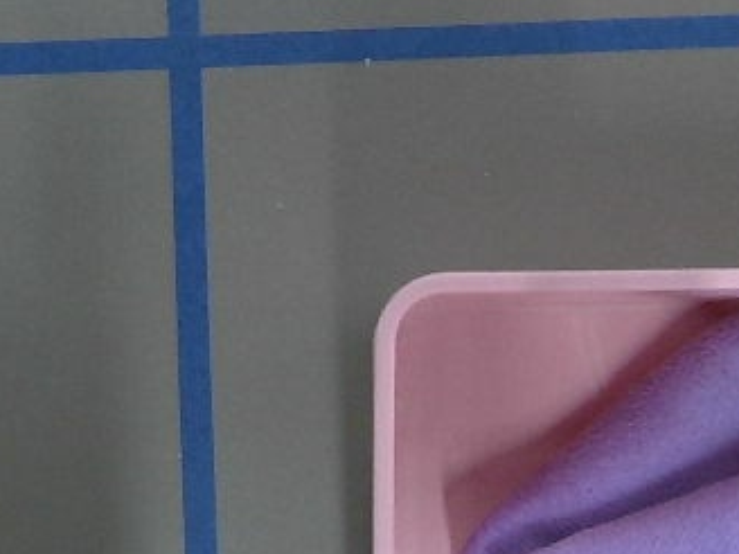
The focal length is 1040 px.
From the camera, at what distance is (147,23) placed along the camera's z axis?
31.6 centimetres

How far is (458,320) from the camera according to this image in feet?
1.06

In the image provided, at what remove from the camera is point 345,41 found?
0.32 metres

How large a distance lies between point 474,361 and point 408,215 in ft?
0.16

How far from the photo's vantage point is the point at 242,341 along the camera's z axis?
319 mm

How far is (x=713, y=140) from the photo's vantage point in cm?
33.2

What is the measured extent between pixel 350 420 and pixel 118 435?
0.234ft

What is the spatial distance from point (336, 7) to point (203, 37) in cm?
4.2

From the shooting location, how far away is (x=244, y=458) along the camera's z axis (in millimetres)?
319

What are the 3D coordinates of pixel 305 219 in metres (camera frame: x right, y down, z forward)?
(-0.020, -0.018, 0.321)

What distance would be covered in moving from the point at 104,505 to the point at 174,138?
0.12 m

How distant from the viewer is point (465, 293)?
0.734 feet

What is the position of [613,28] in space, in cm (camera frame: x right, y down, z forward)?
(7.5, -7.7, 32.9)

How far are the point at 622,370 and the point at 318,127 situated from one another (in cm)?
11.9

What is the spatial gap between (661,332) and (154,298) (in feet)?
0.51

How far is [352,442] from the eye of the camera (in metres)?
0.32

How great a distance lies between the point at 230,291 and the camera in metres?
0.32

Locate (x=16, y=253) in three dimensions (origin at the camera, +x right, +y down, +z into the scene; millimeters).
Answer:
(-108, -7, 312)
